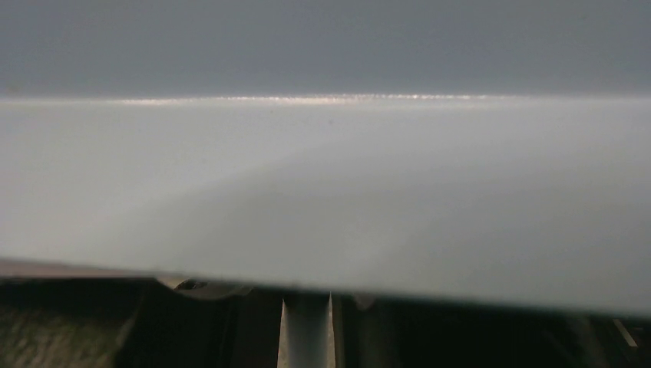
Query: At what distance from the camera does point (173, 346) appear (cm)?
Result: 4.5 cm
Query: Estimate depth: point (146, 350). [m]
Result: 0.039 m
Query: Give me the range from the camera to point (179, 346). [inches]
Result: 1.8 in
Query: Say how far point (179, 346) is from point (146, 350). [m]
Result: 0.009 m
